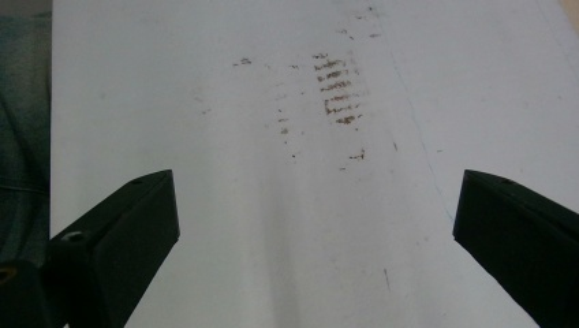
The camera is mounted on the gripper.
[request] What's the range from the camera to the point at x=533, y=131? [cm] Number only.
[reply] 27
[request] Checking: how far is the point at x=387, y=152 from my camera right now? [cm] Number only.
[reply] 25
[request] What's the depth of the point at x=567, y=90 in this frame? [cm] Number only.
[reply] 28
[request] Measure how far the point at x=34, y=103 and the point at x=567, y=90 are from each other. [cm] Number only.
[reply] 58
